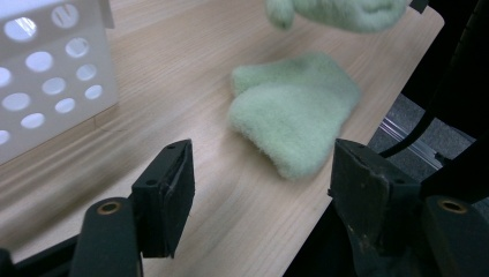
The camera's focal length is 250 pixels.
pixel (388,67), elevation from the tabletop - 0.0 inches.
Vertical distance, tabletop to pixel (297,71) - 0.7 inches.
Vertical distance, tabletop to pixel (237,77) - 0.7 inches.
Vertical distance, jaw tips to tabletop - 1.8 inches.
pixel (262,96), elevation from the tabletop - 0.9 inches.
